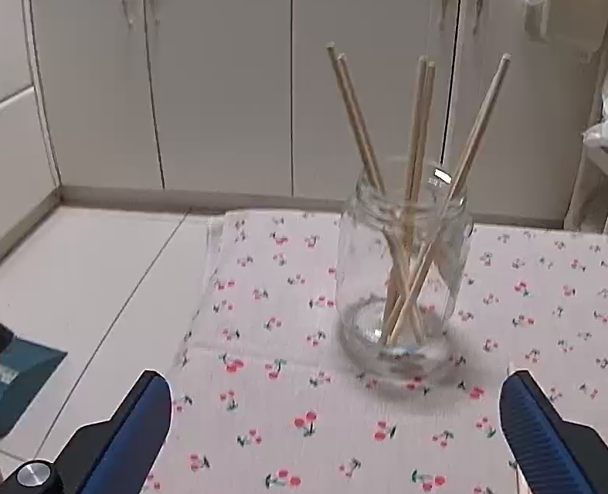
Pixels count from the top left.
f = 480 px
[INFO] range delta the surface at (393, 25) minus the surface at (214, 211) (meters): -0.365
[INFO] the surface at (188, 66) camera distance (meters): 1.100
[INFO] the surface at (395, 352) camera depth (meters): 0.318
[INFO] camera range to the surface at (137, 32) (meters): 1.062
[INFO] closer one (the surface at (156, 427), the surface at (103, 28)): surface at (156, 427)
